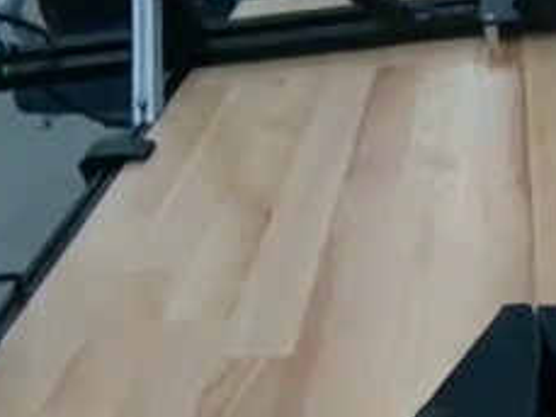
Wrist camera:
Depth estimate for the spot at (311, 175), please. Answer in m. 0.611
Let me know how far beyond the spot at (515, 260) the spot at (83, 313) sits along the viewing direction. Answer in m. 0.071
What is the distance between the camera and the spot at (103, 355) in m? 0.502
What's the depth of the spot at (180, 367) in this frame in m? 0.473
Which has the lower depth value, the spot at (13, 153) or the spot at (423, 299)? spot at (423, 299)
